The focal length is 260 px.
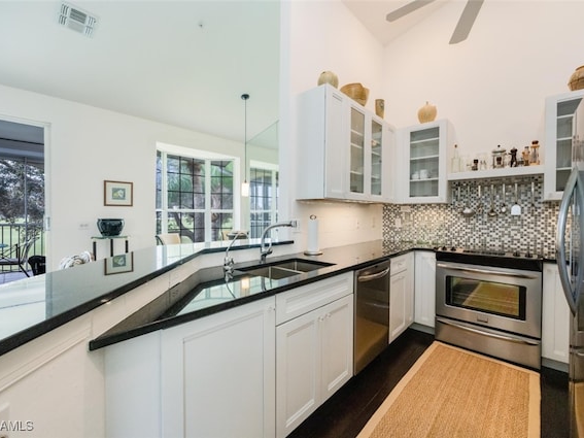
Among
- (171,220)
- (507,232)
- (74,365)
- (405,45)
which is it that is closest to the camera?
(74,365)

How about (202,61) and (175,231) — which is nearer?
(202,61)

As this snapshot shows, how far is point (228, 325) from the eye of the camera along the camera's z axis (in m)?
1.14

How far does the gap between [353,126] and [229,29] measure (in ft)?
5.54

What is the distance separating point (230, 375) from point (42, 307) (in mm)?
733

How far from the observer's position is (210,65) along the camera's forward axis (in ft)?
10.9

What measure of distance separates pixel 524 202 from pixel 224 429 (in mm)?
3285

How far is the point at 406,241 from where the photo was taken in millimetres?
3415

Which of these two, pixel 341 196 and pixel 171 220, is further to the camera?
pixel 171 220

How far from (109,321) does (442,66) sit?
412 cm

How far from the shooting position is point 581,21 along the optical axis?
2482 mm

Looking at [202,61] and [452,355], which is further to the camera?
[202,61]

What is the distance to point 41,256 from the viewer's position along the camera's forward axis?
12.9ft

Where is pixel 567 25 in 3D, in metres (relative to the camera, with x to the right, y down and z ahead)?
(2.67, -1.88, 2.55)

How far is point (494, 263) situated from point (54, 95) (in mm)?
5768

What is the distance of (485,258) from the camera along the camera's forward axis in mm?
2370

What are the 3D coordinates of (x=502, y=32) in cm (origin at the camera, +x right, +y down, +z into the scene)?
(232, -205, 289)

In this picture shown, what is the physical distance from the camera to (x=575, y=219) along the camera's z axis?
3.95 feet

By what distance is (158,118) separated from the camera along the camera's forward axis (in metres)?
4.71

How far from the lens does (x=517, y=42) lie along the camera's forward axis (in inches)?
110

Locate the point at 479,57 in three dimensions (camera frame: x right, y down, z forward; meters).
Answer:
(2.16, -1.87, 3.03)

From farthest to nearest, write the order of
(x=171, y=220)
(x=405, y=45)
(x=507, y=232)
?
(x=171, y=220), (x=405, y=45), (x=507, y=232)

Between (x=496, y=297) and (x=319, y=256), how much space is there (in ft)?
5.39
